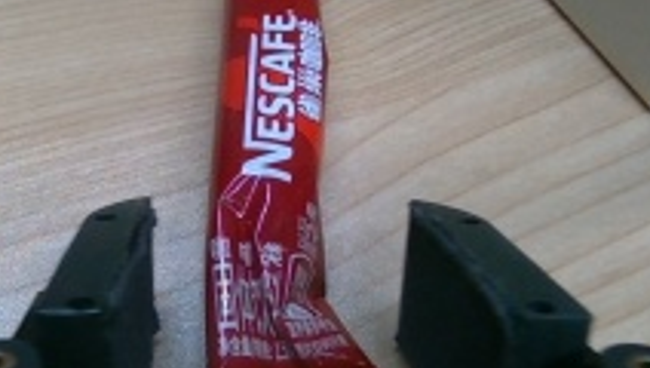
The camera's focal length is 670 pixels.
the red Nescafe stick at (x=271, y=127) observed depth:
0.118 m.
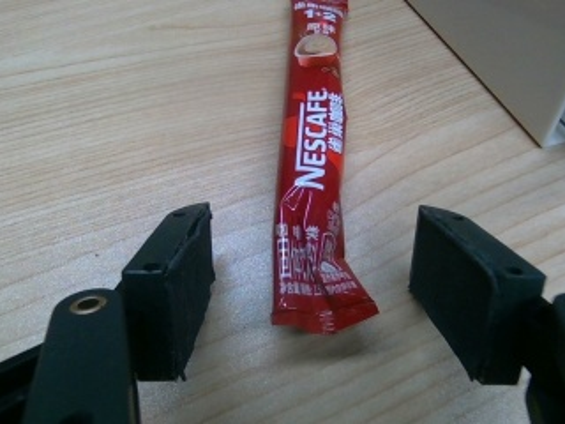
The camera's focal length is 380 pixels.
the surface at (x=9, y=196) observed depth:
0.119 m.
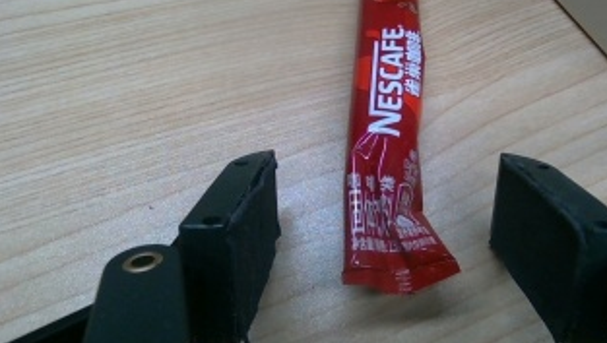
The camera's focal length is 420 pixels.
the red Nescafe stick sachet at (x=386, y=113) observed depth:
0.111 m.
